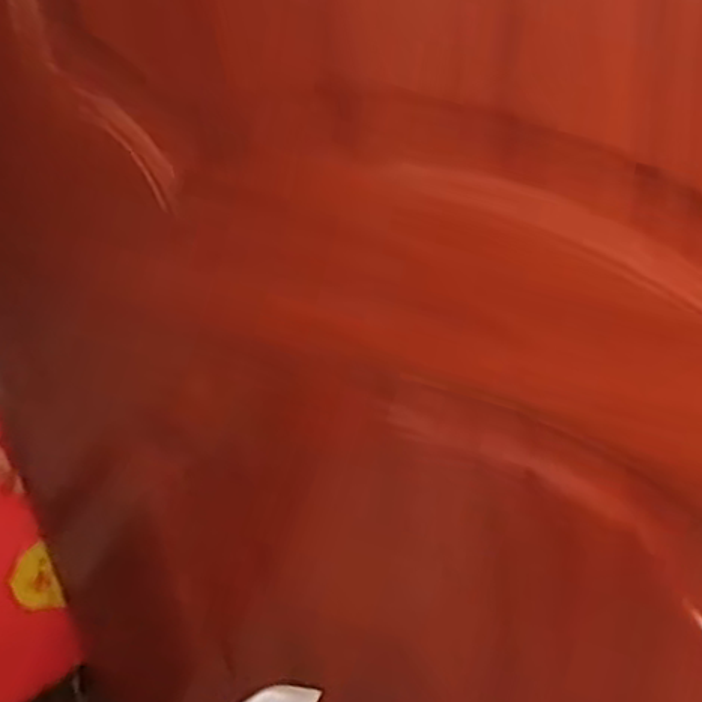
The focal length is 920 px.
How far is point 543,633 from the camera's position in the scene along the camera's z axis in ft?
1.973

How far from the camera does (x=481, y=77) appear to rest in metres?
0.434

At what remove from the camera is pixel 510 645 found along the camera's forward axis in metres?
0.626

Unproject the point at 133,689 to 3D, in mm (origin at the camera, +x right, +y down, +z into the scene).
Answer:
(-234, 383, 1129)

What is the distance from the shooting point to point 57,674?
1.166m

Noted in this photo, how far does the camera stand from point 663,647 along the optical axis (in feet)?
1.839

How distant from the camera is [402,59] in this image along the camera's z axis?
1.505 ft

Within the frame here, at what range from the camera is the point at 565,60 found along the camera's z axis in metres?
0.406

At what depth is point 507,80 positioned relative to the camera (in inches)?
16.82

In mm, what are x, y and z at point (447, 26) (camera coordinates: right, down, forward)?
(48, -156, 431)

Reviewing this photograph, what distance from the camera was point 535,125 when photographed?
43.5cm
